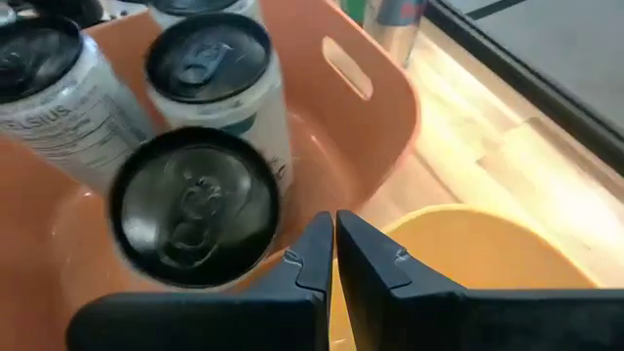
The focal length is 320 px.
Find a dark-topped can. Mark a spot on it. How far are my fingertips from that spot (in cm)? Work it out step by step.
Where the fingertips would meet: at (340, 227), depth: about 10.9 cm
Dark-topped can: at (193, 204), depth: about 10.5 cm
Ahead = object depth - fingertip depth = 10.5 - 10.9 = -0.4 cm
Right of the fingertips: about -4.9 cm
Down from the fingertips: about -0.8 cm
Straight-line distance = sqrt(ahead^2 + right^2 + down^2) = sqrt((-0.4)^2 + (-4.9)^2 + (-0.8)^2) = 5.0 cm
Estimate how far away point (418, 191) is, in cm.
27.1
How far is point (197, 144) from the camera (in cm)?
11.2
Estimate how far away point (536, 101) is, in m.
0.31
